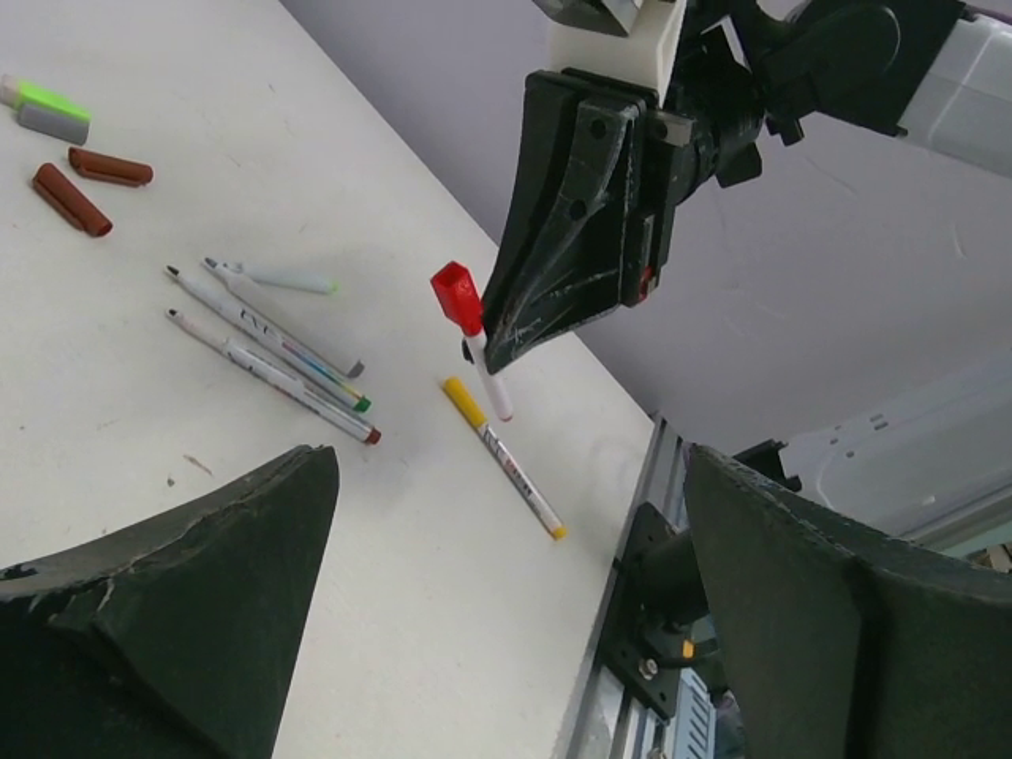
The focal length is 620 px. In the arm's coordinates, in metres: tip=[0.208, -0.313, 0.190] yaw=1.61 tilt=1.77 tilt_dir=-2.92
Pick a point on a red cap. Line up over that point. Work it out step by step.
Red cap: at (454, 285)
Where the gripper would land: (199, 720)
Error right in the picture ≈ -0.013 m (as if seen from straight overhead; perspective puts the point's pixel right of the landing spot)
Error up in the picture ≈ 0.110 m
Picture right, in the arm's axes = (cos(yaw), sin(yaw)) = (cos(1.61), sin(1.61)) = (-0.039, 0.999)
Picture up, in the arm's axes = (-sin(yaw), cos(yaw)) = (-0.999, -0.039)
Move = error right · picture right + error up · picture up = -0.013 · (-0.039, 0.999) + 0.110 · (-0.999, -0.039) = (-0.109, -0.017) m
New position = tip + move = (0.208, -0.313) + (-0.109, -0.017) = (0.099, -0.330) m
Length of the move = √((-0.109)² + (-0.017)²) = 0.110 m
Lined up before the move (within 0.02 m)? 0.110 ≥ 0.02, so no
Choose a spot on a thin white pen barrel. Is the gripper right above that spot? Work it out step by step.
Thin white pen barrel: at (486, 434)
Where the gripper would land: (199, 720)
Error right in the picture ≈ 0.111 m
Error up in the picture ≈ 0.242 m
Picture right, in the arm's axes = (cos(yaw), sin(yaw)) = (cos(1.61), sin(1.61)) = (-0.039, 0.999)
Picture up, in the arm's axes = (-sin(yaw), cos(yaw)) = (-0.999, -0.039)
Move = error right · picture right + error up · picture up = 0.111 · (-0.039, 0.999) + 0.242 · (-0.999, -0.039) = (-0.246, 0.101) m
New position = tip + move = (0.208, -0.313) + (-0.246, 0.101) = (-0.038, -0.212) m
Length of the move = √((-0.246)² + 0.101²) = 0.266 m
Lined up (within 0.02 m)? 0.266 ≥ 0.02, so no
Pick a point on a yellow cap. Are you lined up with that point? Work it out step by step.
Yellow cap: at (454, 388)
Where the gripper would land: (199, 720)
Error right in the picture ≈ 0.075 m
Error up in the picture ≈ 0.264 m
Picture right, in the arm's axes = (cos(yaw), sin(yaw)) = (cos(1.61), sin(1.61)) = (-0.039, 0.999)
Picture up, in the arm's axes = (-sin(yaw), cos(yaw)) = (-0.999, -0.039)
Move = error right · picture right + error up · picture up = 0.075 · (-0.039, 0.999) + 0.264 · (-0.999, -0.039) = (-0.267, 0.065) m
New position = tip + move = (0.208, -0.313) + (-0.267, 0.065) = (-0.059, -0.248) m
Length of the move = √((-0.267)² + 0.065²) = 0.275 m
Lined up (within 0.02 m)? 0.275 ≥ 0.02, so no
